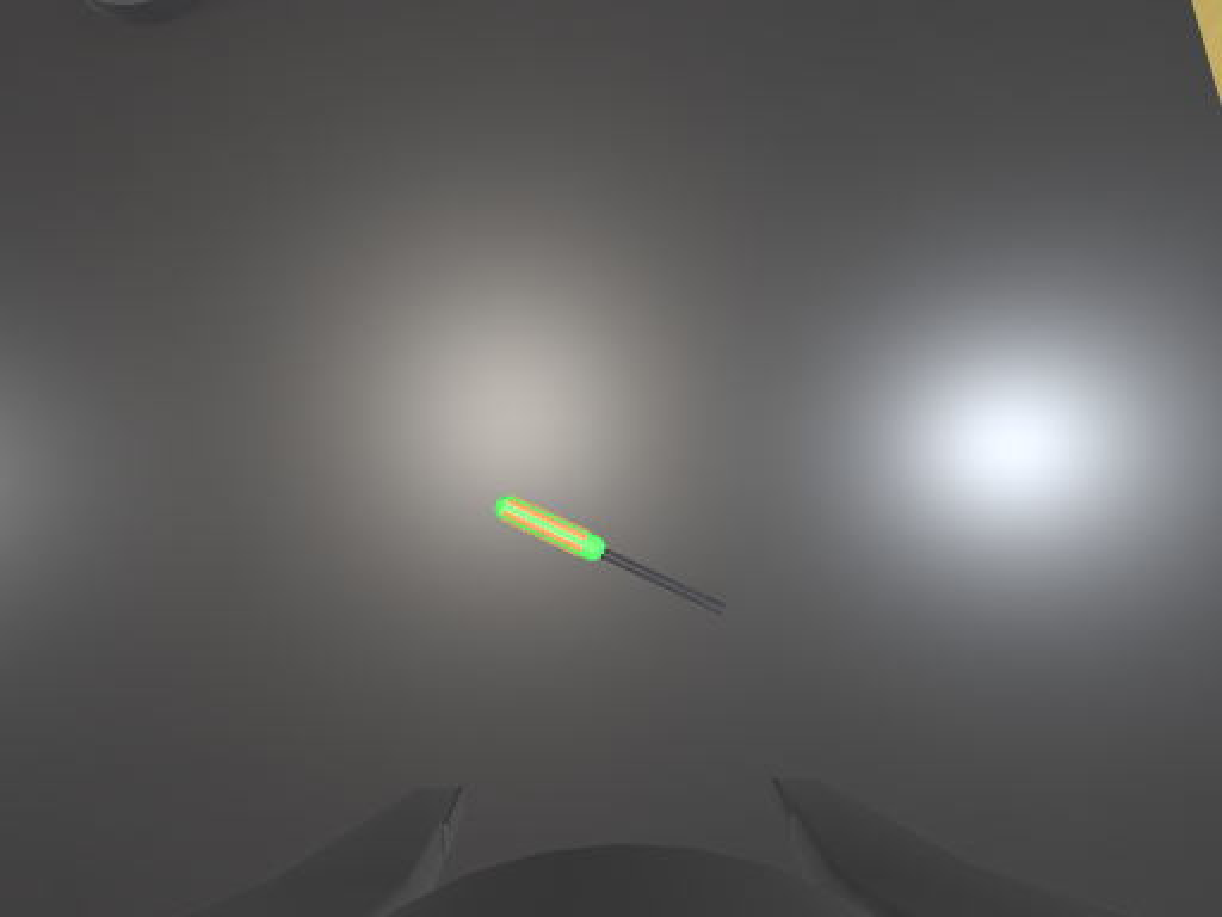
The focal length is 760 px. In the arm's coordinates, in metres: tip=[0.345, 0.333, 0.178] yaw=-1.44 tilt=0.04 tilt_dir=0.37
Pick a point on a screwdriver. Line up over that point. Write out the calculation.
Screwdriver: at (588, 545)
Where the gripper would land: (617, 586)
Offset right in the picture ≈ -0.013 m
Offset up in the picture ≈ 0.022 m
Picture right, in the arm's axes = (cos(yaw), sin(yaw)) = (cos(-1.44), sin(-1.44)) = (0.130, -0.991)
Picture up, in the arm's axes = (-sin(yaw), cos(yaw)) = (0.991, 0.130)
Move = offset right × picture right + offset up × picture up = -0.013 × (0.130, -0.991) + 0.022 × (0.991, 0.130) = (0.020, 0.016) m
Goal = tip + move = (0.345, 0.333) + (0.020, 0.016) = (0.365, 0.349) m
Length of the move = √(0.020² + 0.016²) = 0.026 m
Lined up already (within 0.02 m)? 0.026 ≥ 0.02, so no
